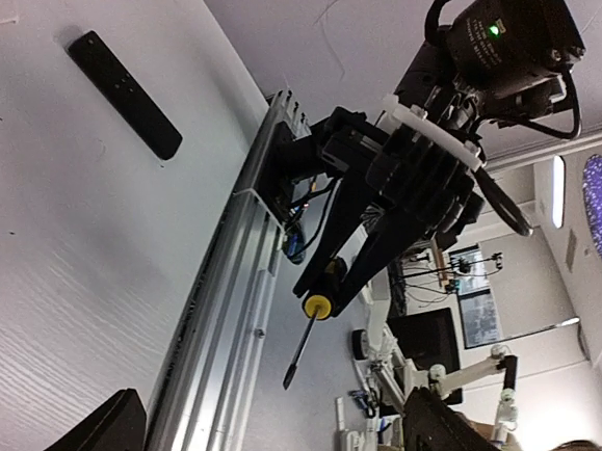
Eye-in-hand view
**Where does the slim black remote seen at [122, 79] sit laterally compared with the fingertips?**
142 millimetres left.

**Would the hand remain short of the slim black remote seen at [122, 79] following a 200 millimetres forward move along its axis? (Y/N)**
Y.

